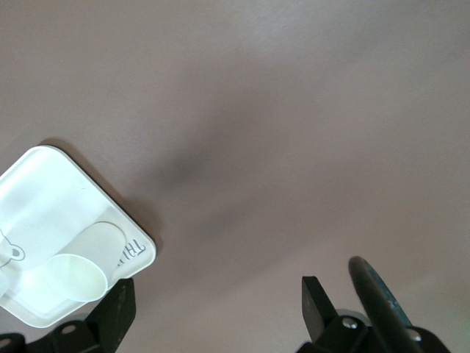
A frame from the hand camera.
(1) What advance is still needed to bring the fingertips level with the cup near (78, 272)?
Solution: 7.0 inches
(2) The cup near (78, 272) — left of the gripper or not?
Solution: Yes
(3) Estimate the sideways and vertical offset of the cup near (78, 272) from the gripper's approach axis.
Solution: Left 7.2 inches, down 3.1 inches
